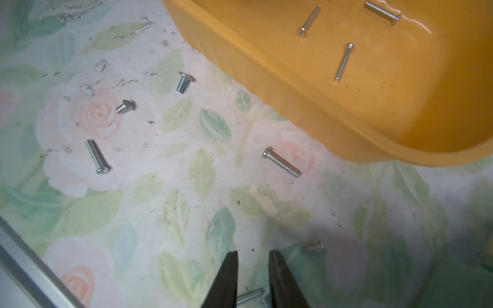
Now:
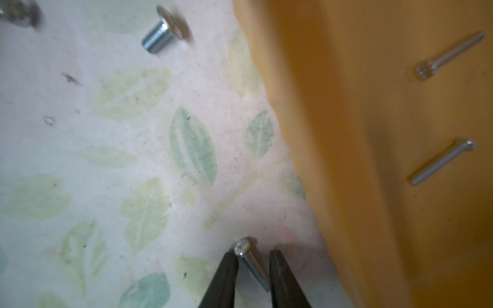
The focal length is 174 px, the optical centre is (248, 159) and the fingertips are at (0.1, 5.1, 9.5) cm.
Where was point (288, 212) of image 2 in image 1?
[281, 132]
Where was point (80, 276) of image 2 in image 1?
[178, 230]
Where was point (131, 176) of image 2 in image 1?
[188, 153]
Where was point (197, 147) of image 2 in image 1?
[215, 123]
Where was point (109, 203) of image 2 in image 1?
[182, 174]
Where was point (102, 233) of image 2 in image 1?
[183, 194]
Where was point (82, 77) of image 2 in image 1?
[155, 119]
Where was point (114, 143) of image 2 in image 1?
[176, 141]
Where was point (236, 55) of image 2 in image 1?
[216, 75]
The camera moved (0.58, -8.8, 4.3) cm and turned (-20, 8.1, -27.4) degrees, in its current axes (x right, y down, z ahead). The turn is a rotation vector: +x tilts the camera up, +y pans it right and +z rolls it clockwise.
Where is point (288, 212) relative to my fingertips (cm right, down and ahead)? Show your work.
In image 1: (281, 132)
Lens distortion: small
Corrected for the turn = (281, 132) rotated by (20, -8.1, 27.4) degrees = (283, 82)
Shift in y = 82 − 212 = -130 px
Pixels from centre = 82 − 159 = -77 px
Depth = (focal length × move down − pixels from centre × move ahead) / shift = (174 × (-8.8) − (-77) × 4.3) / (-130) = (-1531.2 − (-331.1)) / (-130) = -1200.1 / (-130) = 9.2 cm
Right of the camera ≈ 2.1 cm
Down from the camera ≈ 2.6 cm
Offset = (right, down, depth) − fingertips = (2.1, 2.6, 9.2) − (0.1, 5.1, 9.5) = (2.0, -2.5, -0.3) cm
Between the fingers? no
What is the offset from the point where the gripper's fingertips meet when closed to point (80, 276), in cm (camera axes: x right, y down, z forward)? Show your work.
In image 1: (178, 230)
Lens distortion: small
Corrected for the turn = (178, 230) rotated by (20, -8.1, 27.4) degrees = (140, 124)
Shift in y = 124 − 276 = -152 px
Pixels from centre = 124 − 159 = -35 px
Depth = (focal length × move down − pixels from centre × move ahead) / shift = (174 × (-8.8) − (-35) × 4.3) / (-152) = (-1531.2 − (-150.5)) / (-152) = -1380.7 / (-152) = 9.1 cm
Right of the camera ≈ -8.9 cm
Down from the camera ≈ 5.7 cm
Offset = (right, down, depth) − fingertips = (-8.9, 5.7, 9.1) − (0.1, 5.1, 9.5) = (-9.0, 0.6, -0.4) cm
Between the fingers? no
